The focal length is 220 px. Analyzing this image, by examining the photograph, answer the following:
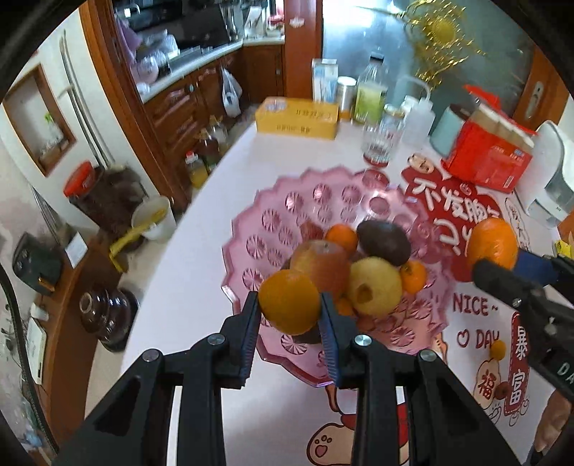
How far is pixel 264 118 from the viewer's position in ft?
1.420

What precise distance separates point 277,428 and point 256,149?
48.3 centimetres

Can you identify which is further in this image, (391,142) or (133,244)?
(133,244)

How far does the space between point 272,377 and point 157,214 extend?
1164 millimetres

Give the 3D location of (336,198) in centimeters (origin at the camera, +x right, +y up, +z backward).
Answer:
(7.3, 6.4, -30.9)

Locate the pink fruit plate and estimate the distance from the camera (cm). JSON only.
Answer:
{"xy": [250, 229], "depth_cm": 26.6}

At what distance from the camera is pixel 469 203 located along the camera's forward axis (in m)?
0.354

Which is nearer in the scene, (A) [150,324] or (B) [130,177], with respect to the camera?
(A) [150,324]

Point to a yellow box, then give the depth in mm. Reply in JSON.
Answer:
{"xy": [298, 118], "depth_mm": 418}

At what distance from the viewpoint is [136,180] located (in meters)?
1.033

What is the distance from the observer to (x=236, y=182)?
1.251 ft

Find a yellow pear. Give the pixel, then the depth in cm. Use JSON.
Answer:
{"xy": [375, 285], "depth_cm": 21.5}

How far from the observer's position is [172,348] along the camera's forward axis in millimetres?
243

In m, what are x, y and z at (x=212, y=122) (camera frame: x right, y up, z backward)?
(-0.505, 0.842, -1.309)

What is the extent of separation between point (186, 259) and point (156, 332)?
0.119 metres

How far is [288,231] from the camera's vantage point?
0.974 feet

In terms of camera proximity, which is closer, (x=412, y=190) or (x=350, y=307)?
(x=350, y=307)

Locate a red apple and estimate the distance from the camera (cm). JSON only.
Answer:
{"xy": [321, 264], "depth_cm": 20.3}

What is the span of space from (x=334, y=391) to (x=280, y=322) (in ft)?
0.626

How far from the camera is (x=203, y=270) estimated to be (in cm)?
29.9

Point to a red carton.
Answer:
(488, 158)

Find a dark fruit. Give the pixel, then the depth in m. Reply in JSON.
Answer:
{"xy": [384, 242], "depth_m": 0.243}

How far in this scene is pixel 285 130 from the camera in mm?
446
